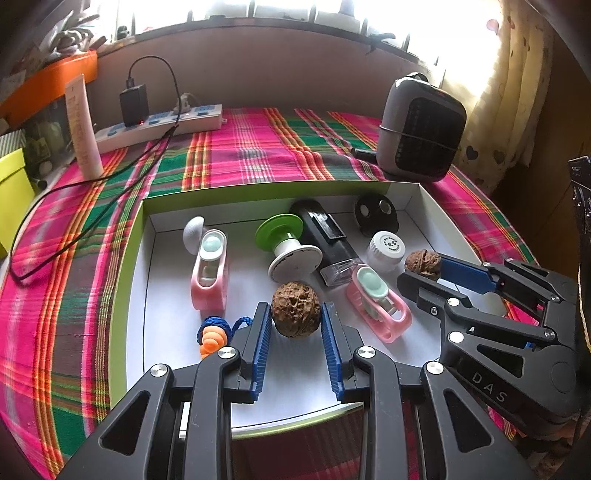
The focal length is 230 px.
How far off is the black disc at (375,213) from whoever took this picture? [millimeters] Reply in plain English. The black disc at (375,213) is at a depth of 177 mm.
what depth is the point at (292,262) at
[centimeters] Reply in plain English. From the lens, the point at (292,262) is about 12.8 cm away.
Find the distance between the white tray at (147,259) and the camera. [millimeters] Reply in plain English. The z-distance from the camera to the white tray at (147,259) is 136 mm.
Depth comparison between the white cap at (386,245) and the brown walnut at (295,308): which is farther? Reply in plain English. Of the white cap at (386,245) and the brown walnut at (295,308), the more distant from the viewpoint is the white cap.
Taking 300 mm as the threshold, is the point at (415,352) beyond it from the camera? No.
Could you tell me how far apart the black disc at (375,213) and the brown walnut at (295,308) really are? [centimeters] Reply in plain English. The Euclidean distance from the black disc at (375,213) to the brown walnut at (295,308) measures 11.1 cm.
